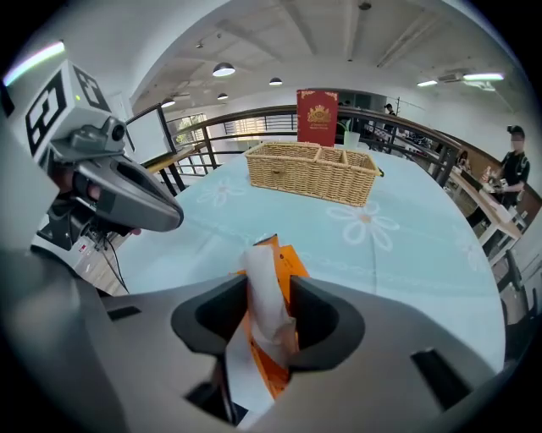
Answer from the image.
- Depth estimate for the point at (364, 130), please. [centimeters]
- 306.0 cm
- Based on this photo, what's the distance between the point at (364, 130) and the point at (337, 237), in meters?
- 4.869 m
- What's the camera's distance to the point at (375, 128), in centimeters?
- 256.3 cm
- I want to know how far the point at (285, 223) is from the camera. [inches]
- 9.5 in
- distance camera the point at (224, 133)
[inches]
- 210.6 in
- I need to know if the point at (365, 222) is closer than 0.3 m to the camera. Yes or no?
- yes
